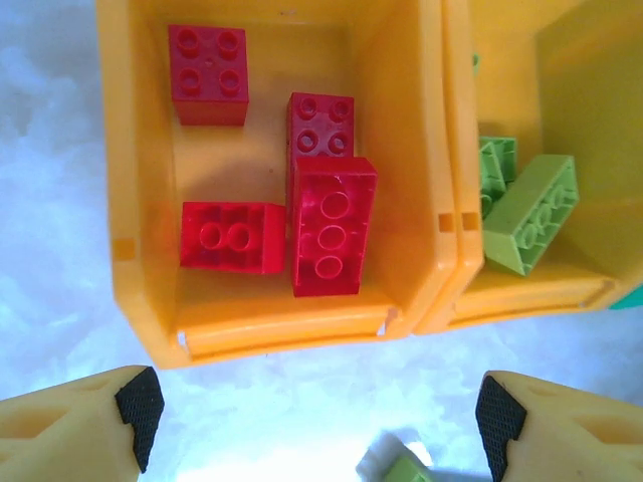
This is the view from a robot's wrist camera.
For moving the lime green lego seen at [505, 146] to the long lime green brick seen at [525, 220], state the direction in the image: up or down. down
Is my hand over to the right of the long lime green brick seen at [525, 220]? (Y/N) N
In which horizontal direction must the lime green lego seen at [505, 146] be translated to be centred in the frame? left
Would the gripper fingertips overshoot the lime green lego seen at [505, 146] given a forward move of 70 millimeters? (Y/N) N
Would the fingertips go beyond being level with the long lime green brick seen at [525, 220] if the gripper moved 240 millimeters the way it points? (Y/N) Y
